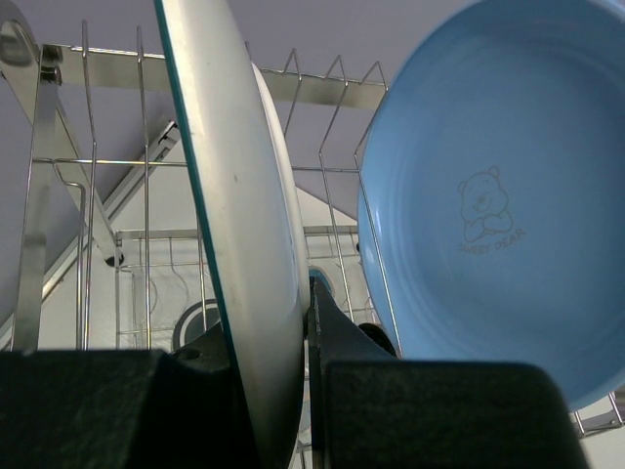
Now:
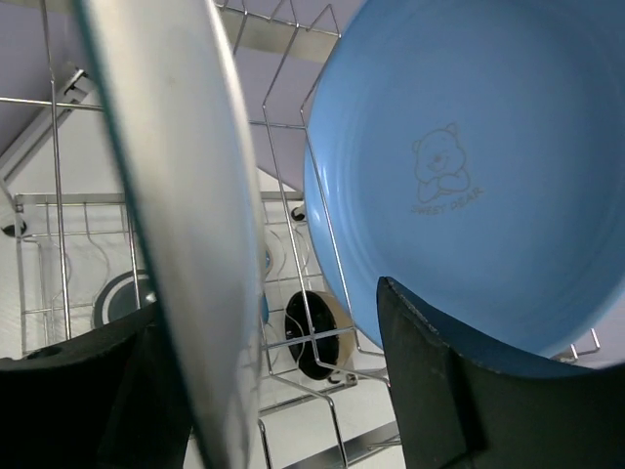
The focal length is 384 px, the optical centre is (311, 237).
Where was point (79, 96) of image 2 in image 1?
[170, 144]
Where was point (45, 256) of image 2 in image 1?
[137, 284]
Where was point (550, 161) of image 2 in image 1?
[589, 205]
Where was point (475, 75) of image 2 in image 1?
[513, 121]
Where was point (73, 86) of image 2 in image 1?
[166, 136]
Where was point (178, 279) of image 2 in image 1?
moved
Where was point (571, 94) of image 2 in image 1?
[605, 140]
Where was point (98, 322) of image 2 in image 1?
[176, 345]
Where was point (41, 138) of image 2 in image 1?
[137, 184]
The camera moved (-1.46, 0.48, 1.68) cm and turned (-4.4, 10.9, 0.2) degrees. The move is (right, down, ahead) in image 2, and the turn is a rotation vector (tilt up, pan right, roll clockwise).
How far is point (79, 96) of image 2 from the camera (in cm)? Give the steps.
In image 1: (170, 144)
Lens distortion: small
Corrected for the turn = (170, 144) rotated by (4.4, -10.9, -0.2) degrees = (75, 102)
Parallax in y = 102 − 96 = 6 px, too small to triangulate
Estimated depth ≈ 54.4 cm
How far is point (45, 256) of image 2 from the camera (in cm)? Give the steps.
In image 1: (137, 284)
Lens distortion: small
Corrected for the turn = (137, 284) rotated by (4.4, -10.9, -0.2) degrees = (41, 259)
Parallax in x = 41 − 45 = -4 px, too small to triangulate
Estimated depth ≈ 45.3 cm
